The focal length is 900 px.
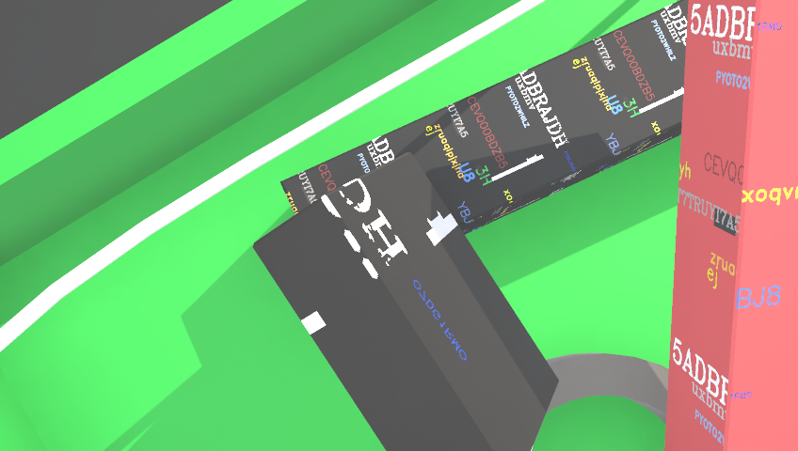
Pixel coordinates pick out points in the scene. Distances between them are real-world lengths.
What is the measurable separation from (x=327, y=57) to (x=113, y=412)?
15.8 cm

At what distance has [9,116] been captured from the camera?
35.9 centimetres

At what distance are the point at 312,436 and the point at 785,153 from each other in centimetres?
19.7

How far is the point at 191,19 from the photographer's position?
36.3 centimetres

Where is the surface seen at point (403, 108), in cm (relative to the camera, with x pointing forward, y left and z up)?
(35.5, -0.2, 4.6)

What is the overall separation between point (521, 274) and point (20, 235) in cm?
18.7

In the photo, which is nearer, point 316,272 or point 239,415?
point 316,272

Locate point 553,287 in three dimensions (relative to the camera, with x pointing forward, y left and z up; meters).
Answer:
(0.346, -0.059, -0.024)

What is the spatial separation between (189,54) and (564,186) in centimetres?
14.5

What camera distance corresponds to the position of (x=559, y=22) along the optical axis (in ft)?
1.180

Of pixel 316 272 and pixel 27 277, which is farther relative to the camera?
pixel 27 277

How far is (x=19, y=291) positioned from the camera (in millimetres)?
347

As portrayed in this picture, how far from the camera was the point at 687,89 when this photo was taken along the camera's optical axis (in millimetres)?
255

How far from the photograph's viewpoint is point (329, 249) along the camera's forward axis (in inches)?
9.22

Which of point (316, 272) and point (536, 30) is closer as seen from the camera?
point (316, 272)

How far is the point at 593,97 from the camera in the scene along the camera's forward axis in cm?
30.9

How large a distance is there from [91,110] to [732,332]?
0.657 feet

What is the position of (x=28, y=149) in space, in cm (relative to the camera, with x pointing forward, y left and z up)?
(28.0, 11.5, 2.4)

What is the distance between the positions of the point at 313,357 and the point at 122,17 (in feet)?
0.515

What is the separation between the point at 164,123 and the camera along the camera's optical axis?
31.1 cm

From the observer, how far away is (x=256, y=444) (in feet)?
1.113
